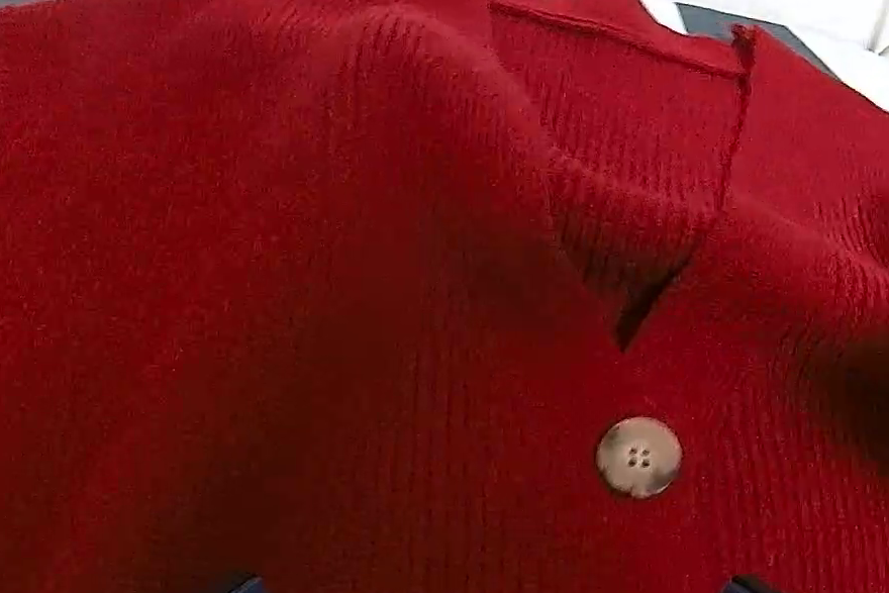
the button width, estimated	1.0 inches.
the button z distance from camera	8.1 inches.
